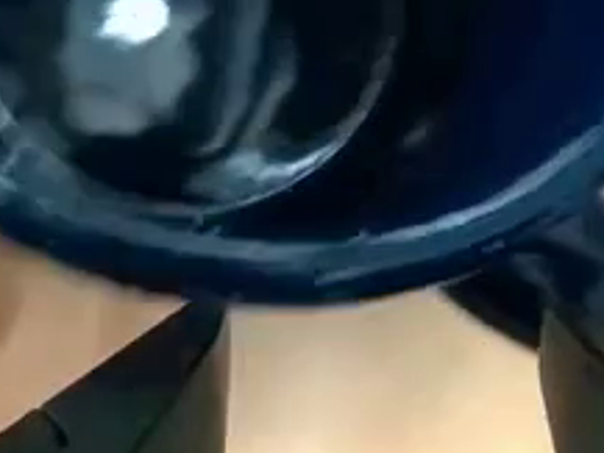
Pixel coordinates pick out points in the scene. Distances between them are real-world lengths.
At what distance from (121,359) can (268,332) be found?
80 mm

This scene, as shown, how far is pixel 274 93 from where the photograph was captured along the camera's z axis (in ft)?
0.495

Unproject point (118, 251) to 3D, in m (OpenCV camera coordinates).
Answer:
(-0.015, 0.002, 0.074)

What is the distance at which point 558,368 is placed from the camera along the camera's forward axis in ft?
0.333

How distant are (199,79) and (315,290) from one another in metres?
0.079

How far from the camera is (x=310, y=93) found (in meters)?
0.151

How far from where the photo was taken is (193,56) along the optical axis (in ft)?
0.490

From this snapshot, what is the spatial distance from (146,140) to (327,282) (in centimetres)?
7.6

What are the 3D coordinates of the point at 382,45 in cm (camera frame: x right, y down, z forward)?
(1.4, -3.1, 15.2)

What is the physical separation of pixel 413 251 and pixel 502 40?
5.2 centimetres

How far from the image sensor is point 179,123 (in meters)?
0.149

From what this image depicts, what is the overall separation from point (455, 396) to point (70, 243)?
0.378ft

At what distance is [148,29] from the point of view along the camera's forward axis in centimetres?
14.8

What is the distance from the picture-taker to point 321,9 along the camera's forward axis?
15.2cm

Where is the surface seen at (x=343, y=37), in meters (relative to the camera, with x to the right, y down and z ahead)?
(0.007, -0.032, 0.152)

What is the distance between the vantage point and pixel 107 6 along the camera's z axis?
0.147m

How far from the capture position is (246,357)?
6.49 inches
